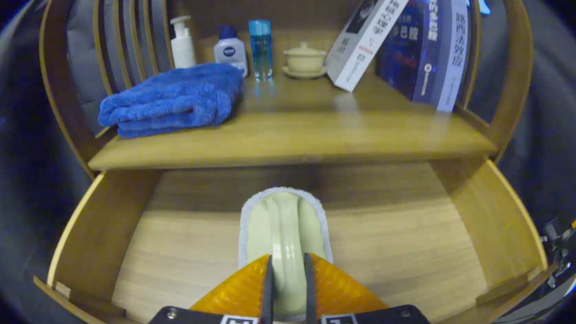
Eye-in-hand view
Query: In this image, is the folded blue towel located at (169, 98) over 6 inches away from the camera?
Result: Yes
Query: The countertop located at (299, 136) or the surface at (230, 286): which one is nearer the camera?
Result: The surface at (230, 286) is closer to the camera.
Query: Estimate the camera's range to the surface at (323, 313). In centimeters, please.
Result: Depth: 6.7 centimeters.
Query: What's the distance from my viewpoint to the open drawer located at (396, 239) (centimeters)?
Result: Its depth is about 25.0 centimeters.
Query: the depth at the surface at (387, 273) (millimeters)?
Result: 214 millimeters.
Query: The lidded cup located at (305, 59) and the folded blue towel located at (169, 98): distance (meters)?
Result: Close to 0.252 meters.
